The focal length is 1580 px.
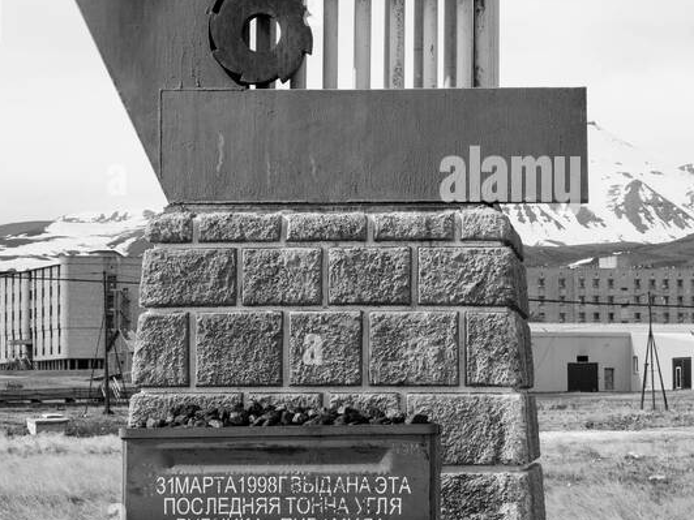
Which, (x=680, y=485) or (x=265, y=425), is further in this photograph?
(x=680, y=485)

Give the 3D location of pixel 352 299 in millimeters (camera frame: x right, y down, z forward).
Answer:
(42, 257, 10453)

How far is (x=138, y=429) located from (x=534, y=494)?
2.67 meters

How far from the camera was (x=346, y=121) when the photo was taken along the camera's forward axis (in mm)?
10868

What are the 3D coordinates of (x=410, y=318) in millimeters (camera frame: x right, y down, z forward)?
(414, 383, 10330)

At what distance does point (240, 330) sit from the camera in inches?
414

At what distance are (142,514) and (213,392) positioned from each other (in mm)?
1145

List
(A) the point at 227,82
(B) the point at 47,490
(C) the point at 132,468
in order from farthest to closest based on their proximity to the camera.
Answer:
(B) the point at 47,490
(A) the point at 227,82
(C) the point at 132,468

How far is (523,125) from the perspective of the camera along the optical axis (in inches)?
423

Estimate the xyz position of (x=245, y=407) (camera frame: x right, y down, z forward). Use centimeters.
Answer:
(-64, 94, 1019)

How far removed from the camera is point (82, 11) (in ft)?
37.8

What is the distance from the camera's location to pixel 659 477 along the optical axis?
28.9 m

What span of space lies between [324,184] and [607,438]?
38.5m

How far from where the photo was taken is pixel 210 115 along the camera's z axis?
1107 centimetres

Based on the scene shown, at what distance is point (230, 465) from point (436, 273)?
191cm

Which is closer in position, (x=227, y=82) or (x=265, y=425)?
(x=265, y=425)

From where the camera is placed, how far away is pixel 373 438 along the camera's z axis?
937 cm

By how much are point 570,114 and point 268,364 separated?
267cm

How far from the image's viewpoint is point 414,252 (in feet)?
34.3

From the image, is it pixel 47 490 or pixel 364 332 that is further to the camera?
pixel 47 490

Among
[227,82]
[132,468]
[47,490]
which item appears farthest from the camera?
[47,490]

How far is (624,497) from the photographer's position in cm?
2224

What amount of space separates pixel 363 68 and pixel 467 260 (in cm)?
187
